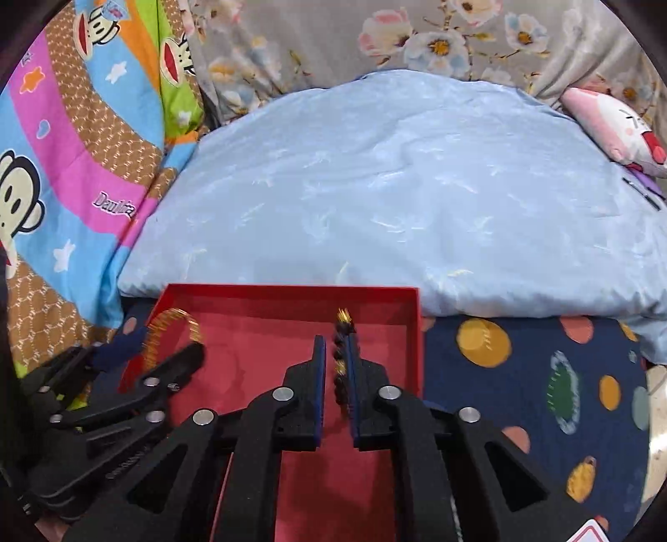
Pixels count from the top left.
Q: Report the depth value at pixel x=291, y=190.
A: 31.1 cm
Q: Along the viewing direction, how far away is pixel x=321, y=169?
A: 33.4 cm
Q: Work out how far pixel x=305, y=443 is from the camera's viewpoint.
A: 6.6 cm
